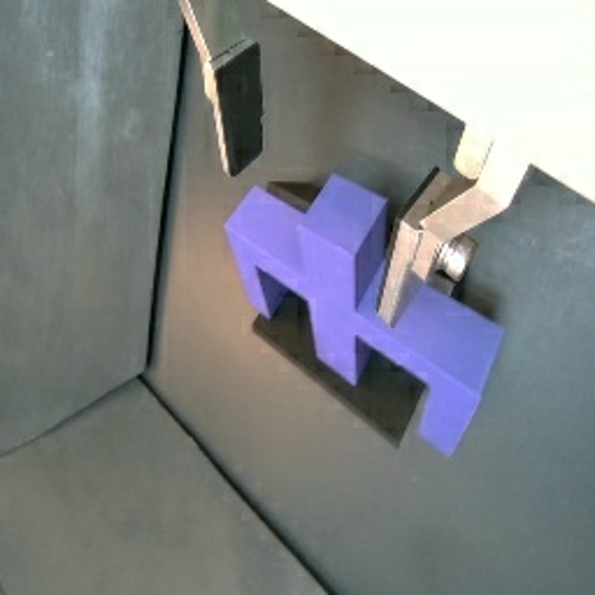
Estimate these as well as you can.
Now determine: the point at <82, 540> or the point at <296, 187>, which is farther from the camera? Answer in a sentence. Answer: Ranking the point at <82, 540> and the point at <296, 187> by depth, the farther comes out as the point at <82, 540>.
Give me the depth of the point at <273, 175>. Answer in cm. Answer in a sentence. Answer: In this image, the depth of the point at <273, 175> is roughly 28.7 cm.
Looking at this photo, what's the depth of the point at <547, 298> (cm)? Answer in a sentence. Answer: Seen from the camera, the point at <547, 298> lies at a depth of 19.8 cm.
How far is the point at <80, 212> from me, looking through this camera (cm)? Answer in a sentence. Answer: From where the picture was taken, the point at <80, 212> is about 34.2 cm away.
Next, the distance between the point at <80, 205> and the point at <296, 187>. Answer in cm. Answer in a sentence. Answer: The straight-line distance between the point at <80, 205> and the point at <296, 187> is 22.5 cm.
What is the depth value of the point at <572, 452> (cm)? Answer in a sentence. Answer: The camera is separated from the point at <572, 452> by 20.1 cm.
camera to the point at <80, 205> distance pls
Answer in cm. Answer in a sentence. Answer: The camera's distance to the point at <80, 205> comes out to 34.0 cm.
